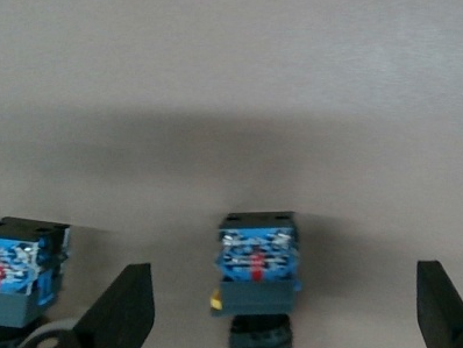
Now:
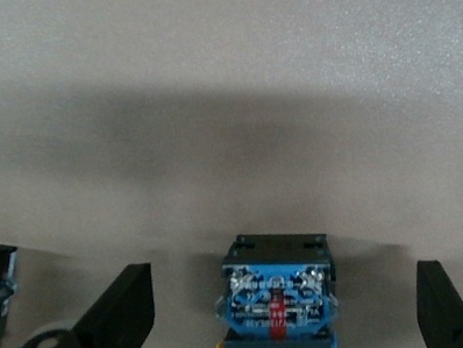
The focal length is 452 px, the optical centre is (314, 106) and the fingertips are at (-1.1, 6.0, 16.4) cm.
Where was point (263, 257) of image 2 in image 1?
[246, 225]
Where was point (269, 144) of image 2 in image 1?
[254, 148]
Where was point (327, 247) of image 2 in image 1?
[293, 218]
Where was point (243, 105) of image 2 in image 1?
[234, 120]
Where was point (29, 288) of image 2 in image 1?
[79, 254]
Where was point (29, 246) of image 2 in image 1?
[78, 223]
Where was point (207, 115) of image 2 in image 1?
[206, 127]
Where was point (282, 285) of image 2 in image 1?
[259, 242]
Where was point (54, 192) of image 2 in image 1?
[96, 183]
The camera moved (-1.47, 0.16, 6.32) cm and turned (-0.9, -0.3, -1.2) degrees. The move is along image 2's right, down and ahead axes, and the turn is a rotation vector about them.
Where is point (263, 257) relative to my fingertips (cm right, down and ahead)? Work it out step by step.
In image 1: (246, 225)
Lens distortion: small
With the camera's turn undone = (246, 225) rotated by (0.9, 0.3, 1.2) degrees = (246, 216)
Disparity in y = 216 − 257 = -41 px
Pixels from centre = 216 − 106 = 110 px
Depth = (focal length × move down − pixels from centre × move ahead) / disparity = (452 × 0.16 − 110 × 6.32) / (-41) = (72.32 − 695.2) / (-41) = -622.88 / (-41) = 15.2 cm
Right of the camera = (x − centre x) × depth / focal length = (263 − 314) × 15.2 / 452 = -1.7 cm
Down from the camera = (y − centre y) × depth / focal length = (257 − 106) × 15.2 / 452 = 5.1 cm
Offset = (right, down, depth) − fingertips = (-1.7, 5.1, 15.2) − (-1.1, 6.0, 16.4) = (-0.6, -0.9, -1.2) cm
Between the fingers? maybe
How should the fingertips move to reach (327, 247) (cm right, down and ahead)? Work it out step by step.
In image 1: (293, 218)
Lens distortion: small
With the camera's turn undone = (293, 218) rotated by (0.9, 0.3, 1.2) degrees = (293, 210)
Disparity in y = 210 − 247 = -37 px
Pixels from centre = 210 − 106 = 104 px
Depth = (focal length × move down − pixels from centre × move ahead) / disparity = (452 × 0.16 − 104 × 6.32) / (-37) = (72.32 − 657.28) / (-37) = -584.96 / (-37) = 15.8 cm
Right of the camera = (x − centre x) × depth / focal length = (327 − 314) × 15.8 / 452 = 0.5 cm
Down from the camera = (y − centre y) × depth / focal length = (247 − 106) × 15.8 / 452 = 4.9 cm
Offset = (right, down, depth) − fingertips = (0.5, 4.9, 15.8) − (-1.1, 6.0, 16.4) = (1.6, -1.1, -0.6) cm
Between the fingers? maybe
